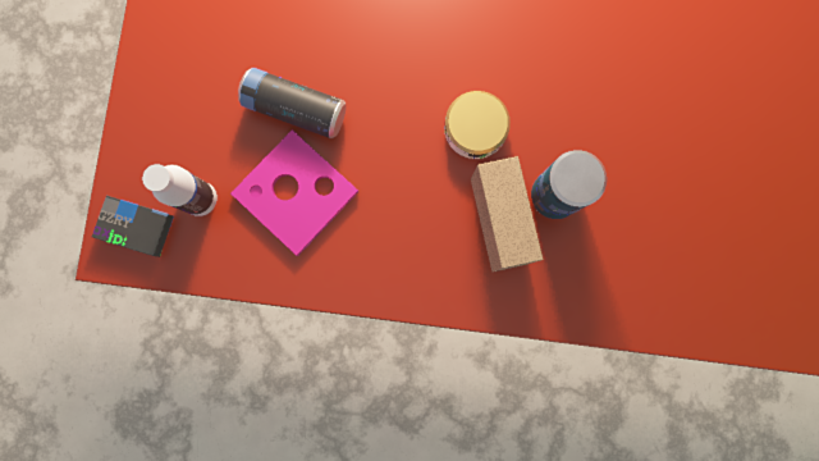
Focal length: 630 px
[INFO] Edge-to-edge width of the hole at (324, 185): 2.7 centimeters
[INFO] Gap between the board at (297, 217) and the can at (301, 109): 0.7 centimeters
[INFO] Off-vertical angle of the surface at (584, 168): 90 deg
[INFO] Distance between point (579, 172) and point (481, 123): 15.7 centimeters
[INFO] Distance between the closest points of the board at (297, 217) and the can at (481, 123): 13.7 centimeters
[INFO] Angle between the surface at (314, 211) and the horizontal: 0 deg
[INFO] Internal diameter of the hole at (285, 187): 3.6 centimeters
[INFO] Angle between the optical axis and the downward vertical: 6 deg
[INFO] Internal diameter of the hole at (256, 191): 1.7 centimeters
